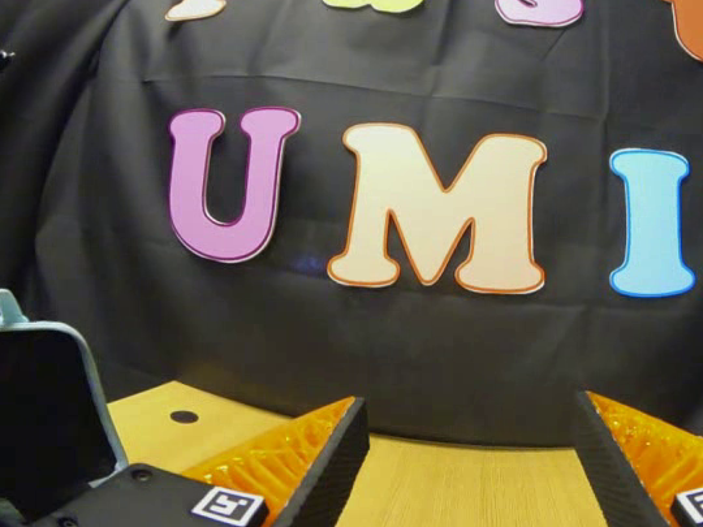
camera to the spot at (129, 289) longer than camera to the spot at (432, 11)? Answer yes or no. Yes.
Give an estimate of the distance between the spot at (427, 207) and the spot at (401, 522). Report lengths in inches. That's roughly 22.4 in.
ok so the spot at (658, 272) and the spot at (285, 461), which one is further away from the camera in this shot the spot at (658, 272)
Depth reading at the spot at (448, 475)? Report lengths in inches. Estimated at 23.5 in.
